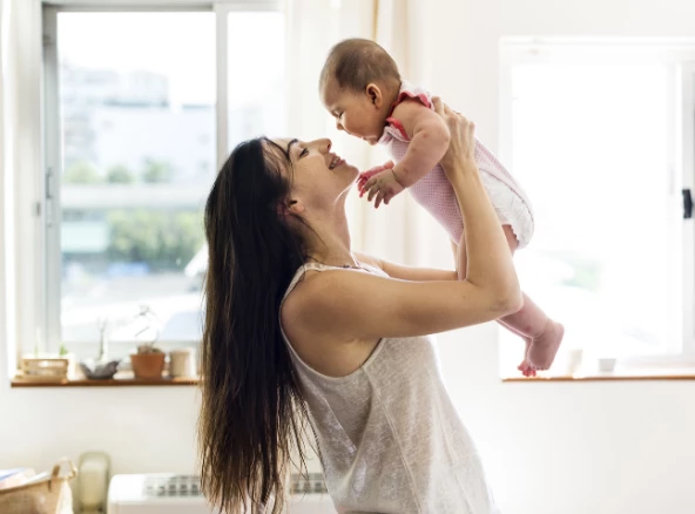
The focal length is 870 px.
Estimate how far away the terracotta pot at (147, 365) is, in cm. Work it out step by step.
Opposite edges: (131, 364), (164, 364)
Actual size ≈ 12.4 cm
Apparent size = 164 - 131 = 33 px
Depth = focal length * actual size / apparent size = 870 * 12.4 / 33 = 326.9 cm
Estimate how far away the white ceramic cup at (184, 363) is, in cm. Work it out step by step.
Opposite edges: (183, 348), (183, 379)
Actual size ≈ 11.6 cm
Apparent size = 379 - 348 = 31 px
Depth = focal length * actual size / apparent size = 870 * 11.6 / 31 = 325.5 cm
